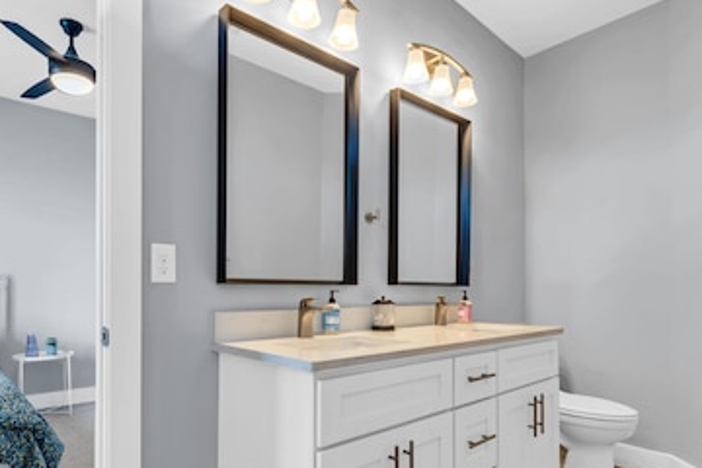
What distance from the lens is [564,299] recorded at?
2.85 meters

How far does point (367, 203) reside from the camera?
2.04 metres

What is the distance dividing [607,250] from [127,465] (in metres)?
2.60

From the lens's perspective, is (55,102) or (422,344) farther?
(55,102)

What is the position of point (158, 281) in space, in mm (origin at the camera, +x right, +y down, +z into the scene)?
(-580, 154, 1371)

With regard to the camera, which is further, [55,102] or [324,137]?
[55,102]

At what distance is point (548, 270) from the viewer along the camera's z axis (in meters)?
2.94

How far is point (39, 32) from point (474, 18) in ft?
8.18

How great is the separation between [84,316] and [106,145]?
3.16 meters

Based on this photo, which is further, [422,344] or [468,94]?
[468,94]

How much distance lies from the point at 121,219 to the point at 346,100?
1.03m

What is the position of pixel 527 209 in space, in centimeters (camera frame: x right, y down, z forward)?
(114, -13, 310)

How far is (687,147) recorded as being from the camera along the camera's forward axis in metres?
2.41

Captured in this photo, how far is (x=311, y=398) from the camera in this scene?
3.64 ft

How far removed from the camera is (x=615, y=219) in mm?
2683

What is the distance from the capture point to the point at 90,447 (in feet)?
9.09

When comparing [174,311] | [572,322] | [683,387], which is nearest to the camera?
[174,311]

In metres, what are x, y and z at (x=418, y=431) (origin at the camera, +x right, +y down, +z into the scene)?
(0.20, 0.60, 1.34)

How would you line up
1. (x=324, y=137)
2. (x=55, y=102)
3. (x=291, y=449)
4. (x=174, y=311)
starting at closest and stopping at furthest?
(x=291, y=449)
(x=174, y=311)
(x=324, y=137)
(x=55, y=102)

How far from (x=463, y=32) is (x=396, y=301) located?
156cm

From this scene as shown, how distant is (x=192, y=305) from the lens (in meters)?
1.44

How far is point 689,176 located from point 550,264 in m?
0.84

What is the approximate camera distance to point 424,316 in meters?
2.25
